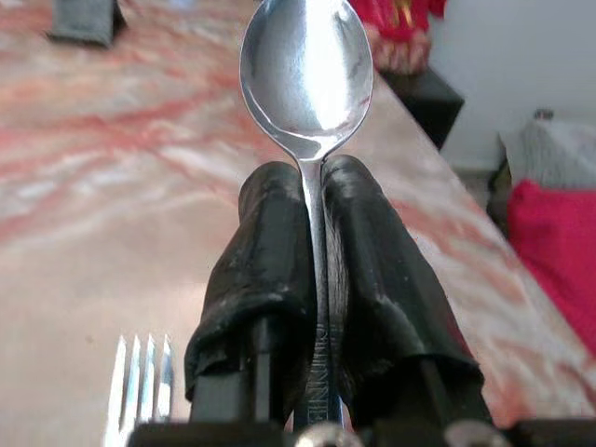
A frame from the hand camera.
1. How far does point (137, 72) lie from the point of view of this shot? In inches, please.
14.9
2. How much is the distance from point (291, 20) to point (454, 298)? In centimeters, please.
18.9
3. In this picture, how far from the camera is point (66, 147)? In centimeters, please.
27.1
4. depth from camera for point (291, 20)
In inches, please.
4.4
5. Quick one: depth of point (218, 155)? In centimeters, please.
29.5
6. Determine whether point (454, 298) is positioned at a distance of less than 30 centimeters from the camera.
yes
